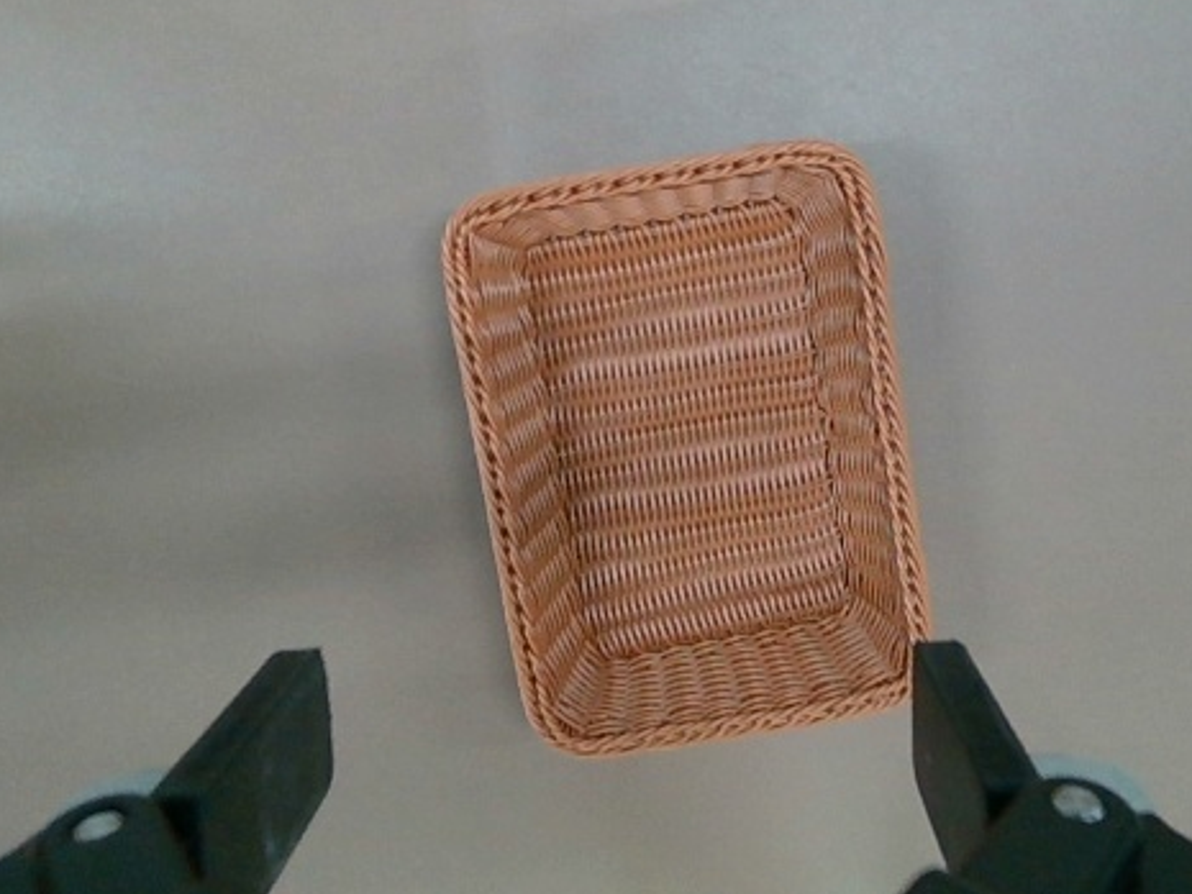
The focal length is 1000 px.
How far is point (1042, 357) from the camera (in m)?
0.623
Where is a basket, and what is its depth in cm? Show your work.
Pixel: (672, 329)
Edge pixels: (648, 168), (741, 734)
Apparent size = √((741 - 648)² + (734 - 168)²) = 574 px
Physical size ≈ 33.9 cm
Distance = focal length × physical size / apparent size = 1000 × 33.9 / 574 = 59.1 cm
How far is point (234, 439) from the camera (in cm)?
62.5
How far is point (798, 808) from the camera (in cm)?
65.6
